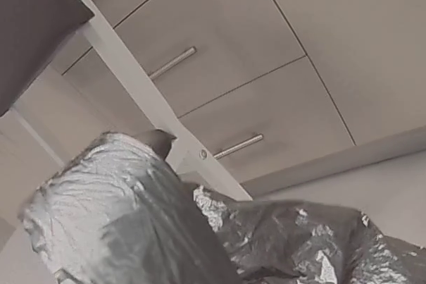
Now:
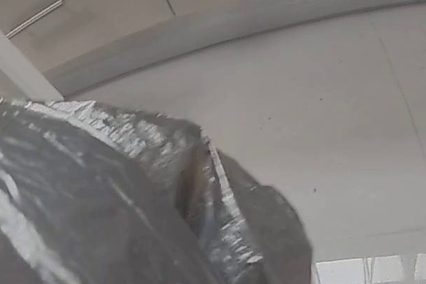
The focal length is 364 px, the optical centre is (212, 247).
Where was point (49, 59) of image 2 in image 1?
[245, 174]
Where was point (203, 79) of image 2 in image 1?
[379, 195]
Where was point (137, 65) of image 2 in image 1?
[314, 176]
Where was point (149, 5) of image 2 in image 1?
[335, 137]
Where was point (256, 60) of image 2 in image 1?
[425, 179]
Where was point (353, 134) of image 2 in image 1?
out of view
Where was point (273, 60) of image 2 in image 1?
out of view
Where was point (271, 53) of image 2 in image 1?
out of view
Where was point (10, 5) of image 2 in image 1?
[213, 134]
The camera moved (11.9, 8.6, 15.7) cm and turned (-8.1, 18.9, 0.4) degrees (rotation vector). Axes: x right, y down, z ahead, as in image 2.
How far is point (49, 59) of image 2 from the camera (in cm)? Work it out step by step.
Match in image 1: (245, 174)
Lens distortion: too large to triangulate
Estimated depth: about 63.9 cm
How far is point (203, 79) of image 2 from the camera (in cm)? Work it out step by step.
Match in image 1: (379, 195)
Lens distortion: too large to triangulate
Estimated depth: about 63.2 cm
